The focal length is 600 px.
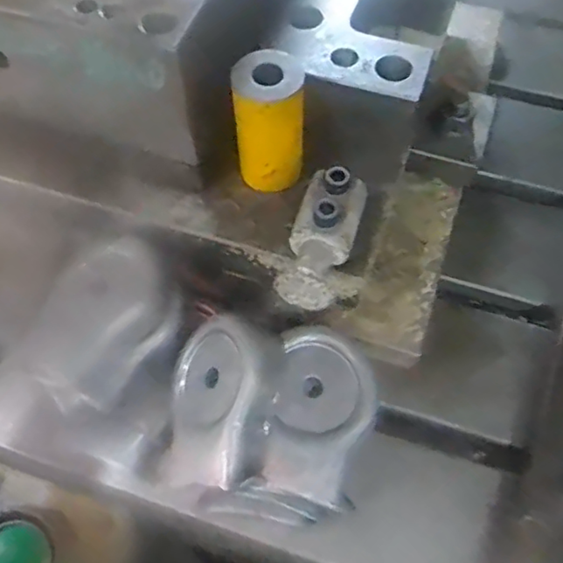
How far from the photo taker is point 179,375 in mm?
468

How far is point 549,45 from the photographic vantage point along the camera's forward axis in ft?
2.504

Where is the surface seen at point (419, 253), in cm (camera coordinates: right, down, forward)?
(13.2, -2.6, 57.7)

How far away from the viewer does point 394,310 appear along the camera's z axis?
0.553 m

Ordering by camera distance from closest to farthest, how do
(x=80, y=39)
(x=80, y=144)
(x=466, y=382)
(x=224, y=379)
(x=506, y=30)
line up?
(x=80, y=39), (x=224, y=379), (x=80, y=144), (x=466, y=382), (x=506, y=30)

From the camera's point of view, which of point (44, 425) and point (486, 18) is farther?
point (486, 18)

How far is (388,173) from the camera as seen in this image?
50.4cm

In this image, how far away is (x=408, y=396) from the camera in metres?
0.583

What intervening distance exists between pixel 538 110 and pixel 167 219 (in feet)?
1.584

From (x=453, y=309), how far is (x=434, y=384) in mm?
84

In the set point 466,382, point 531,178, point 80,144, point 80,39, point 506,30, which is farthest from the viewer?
point 506,30

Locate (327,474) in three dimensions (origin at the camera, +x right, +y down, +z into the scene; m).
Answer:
(0.032, 0.136, 0.424)

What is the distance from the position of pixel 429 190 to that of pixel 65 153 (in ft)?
1.140

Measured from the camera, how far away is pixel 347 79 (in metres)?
0.457

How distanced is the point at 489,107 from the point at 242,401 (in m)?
0.420

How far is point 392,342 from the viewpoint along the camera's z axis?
1.760 ft

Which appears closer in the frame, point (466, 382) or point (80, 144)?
point (80, 144)

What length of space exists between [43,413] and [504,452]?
0.415m

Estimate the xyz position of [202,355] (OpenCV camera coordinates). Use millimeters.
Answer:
(-61, 57, 463)

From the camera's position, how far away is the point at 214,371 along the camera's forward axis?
0.447 meters

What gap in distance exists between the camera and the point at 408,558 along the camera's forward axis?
61.5 centimetres

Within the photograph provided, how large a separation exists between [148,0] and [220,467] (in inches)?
12.27

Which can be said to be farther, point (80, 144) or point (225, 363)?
point (80, 144)
